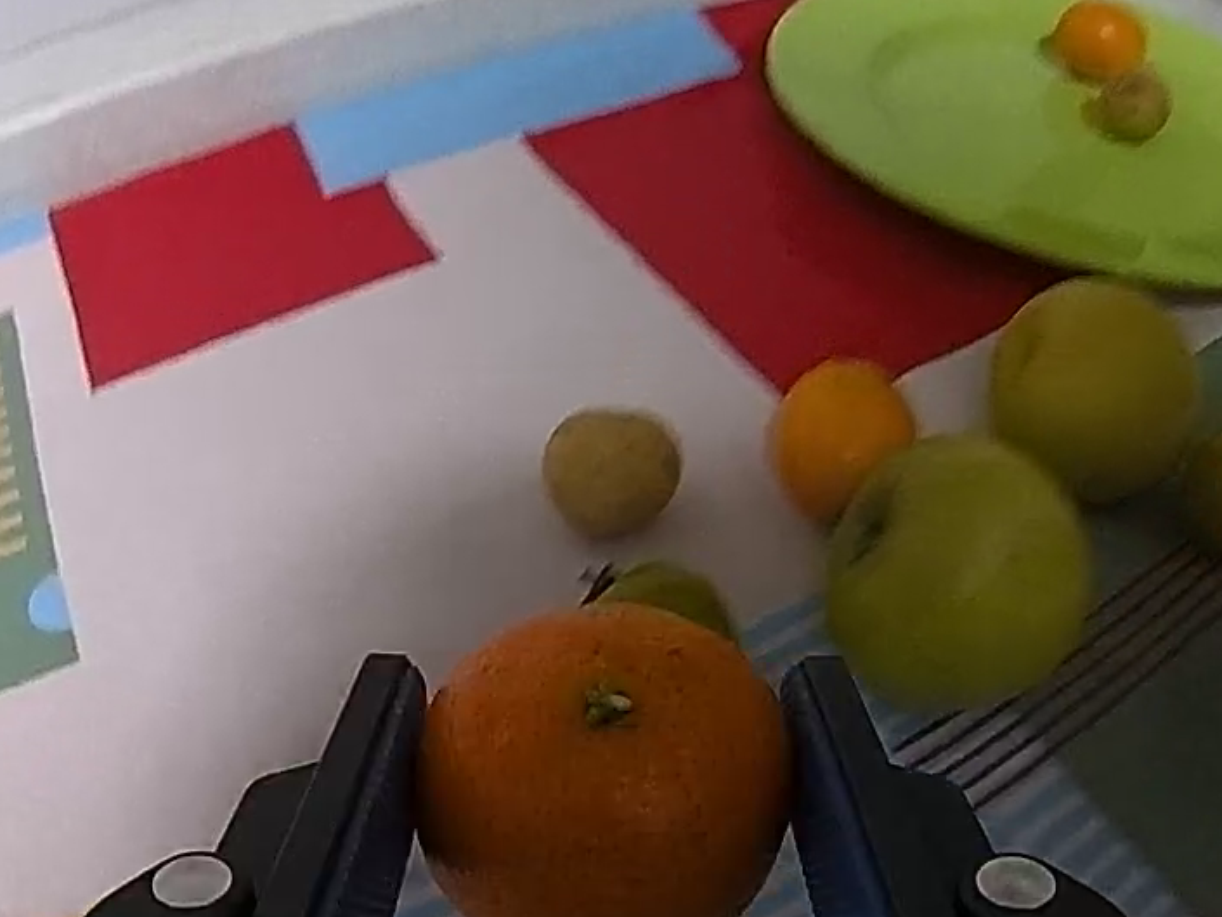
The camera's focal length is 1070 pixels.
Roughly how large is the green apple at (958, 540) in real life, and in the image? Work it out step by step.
Actual size ≈ 4.7 cm
Edges: (958, 435), (958, 706)
Size in pixels = 706 − 435 = 271 px
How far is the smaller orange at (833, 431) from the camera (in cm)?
23.1
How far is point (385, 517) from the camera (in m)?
0.232
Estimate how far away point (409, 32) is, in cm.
34.1
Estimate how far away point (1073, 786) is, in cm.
17.8
